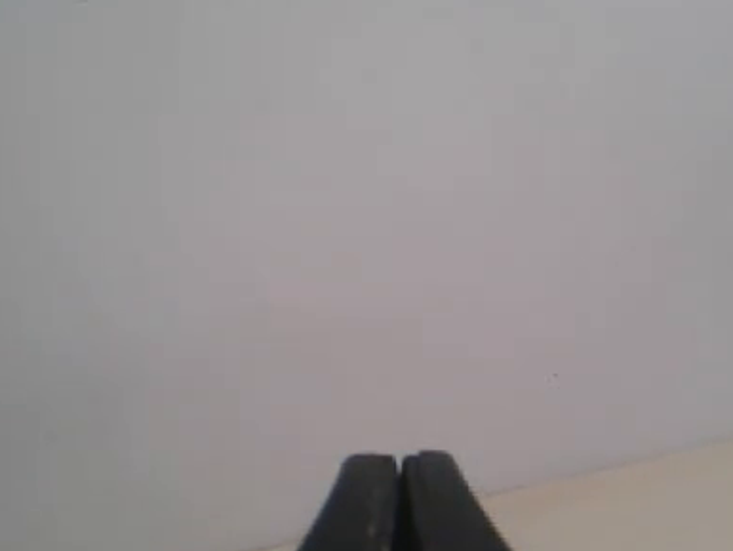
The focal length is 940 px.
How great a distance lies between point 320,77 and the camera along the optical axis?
625mm

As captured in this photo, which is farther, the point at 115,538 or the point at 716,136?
the point at 115,538

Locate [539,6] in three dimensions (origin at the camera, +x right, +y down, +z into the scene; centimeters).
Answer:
(11.4, -17.7, 61.5)

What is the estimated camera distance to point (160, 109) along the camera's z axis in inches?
24.76

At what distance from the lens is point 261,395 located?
684 mm

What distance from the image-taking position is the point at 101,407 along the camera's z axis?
685 mm

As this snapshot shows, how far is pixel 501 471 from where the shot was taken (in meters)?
0.704

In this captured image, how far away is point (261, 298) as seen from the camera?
2.180ft

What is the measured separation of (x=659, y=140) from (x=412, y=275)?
19.4 cm

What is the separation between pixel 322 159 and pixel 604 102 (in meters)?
0.195

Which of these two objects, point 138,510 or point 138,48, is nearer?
point 138,48

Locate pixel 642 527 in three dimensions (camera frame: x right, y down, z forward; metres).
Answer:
(0.181, 0.165, 0.617)

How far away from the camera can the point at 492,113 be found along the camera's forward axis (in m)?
0.633

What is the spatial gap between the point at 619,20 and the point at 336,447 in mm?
360

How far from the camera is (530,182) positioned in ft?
2.118

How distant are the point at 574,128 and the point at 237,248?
0.246 m

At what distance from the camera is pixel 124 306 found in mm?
665

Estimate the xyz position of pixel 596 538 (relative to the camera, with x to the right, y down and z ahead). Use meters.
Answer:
(0.151, 0.172, 0.616)

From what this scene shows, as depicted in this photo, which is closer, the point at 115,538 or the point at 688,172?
the point at 688,172

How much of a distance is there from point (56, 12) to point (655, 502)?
20.25 inches
